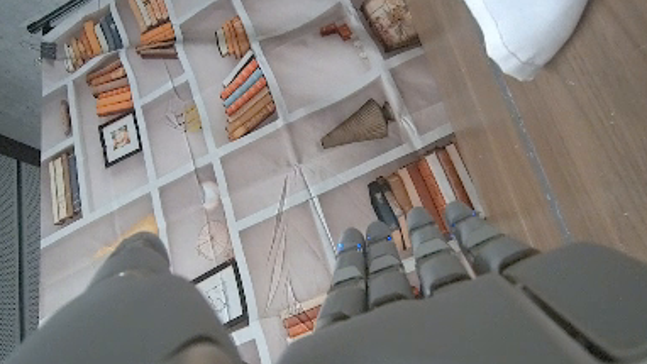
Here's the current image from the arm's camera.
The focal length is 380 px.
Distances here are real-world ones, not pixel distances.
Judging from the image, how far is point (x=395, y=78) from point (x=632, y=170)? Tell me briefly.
Roughly 50.9 cm in a straight line.

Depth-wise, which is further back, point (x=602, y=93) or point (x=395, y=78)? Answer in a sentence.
I think point (x=395, y=78).

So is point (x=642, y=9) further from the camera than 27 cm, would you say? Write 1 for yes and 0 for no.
0

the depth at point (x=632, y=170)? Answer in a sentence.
The depth is 20.3 cm.

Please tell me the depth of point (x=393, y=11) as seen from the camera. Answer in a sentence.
It's roughly 72.9 cm from the lens.

